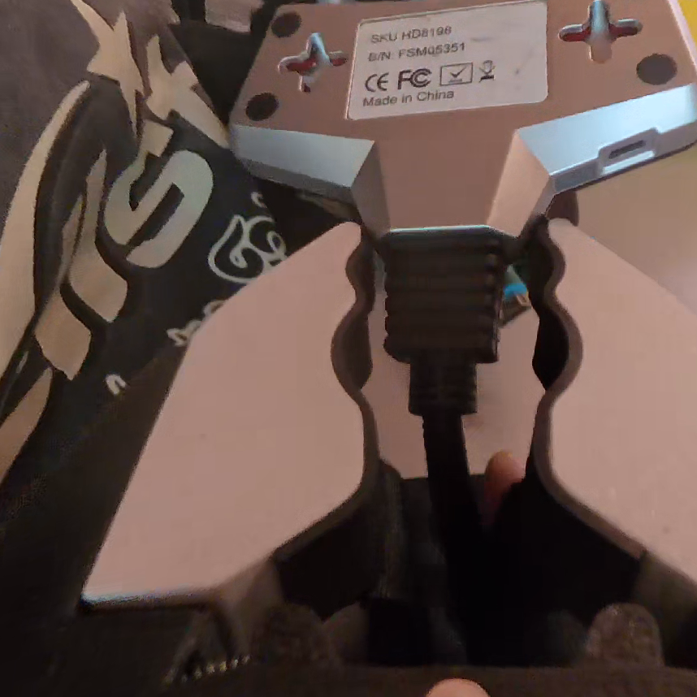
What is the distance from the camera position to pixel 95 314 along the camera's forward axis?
252 mm

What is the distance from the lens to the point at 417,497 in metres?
0.207

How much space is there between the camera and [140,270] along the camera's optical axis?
26.6cm

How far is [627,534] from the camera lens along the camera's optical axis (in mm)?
67

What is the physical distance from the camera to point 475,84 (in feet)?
0.419

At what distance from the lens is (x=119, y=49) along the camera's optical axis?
0.857 feet

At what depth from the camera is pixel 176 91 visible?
304mm

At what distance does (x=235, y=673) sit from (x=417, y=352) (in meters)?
0.077

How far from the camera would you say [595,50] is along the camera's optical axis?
0.393ft

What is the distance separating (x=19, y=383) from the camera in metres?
0.234

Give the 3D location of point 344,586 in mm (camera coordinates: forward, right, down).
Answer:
(79, 1, 26)

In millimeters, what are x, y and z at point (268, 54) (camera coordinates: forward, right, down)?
(150, -17, -70)

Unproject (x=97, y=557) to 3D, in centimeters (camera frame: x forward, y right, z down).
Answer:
(7.4, -2.4, 2.0)
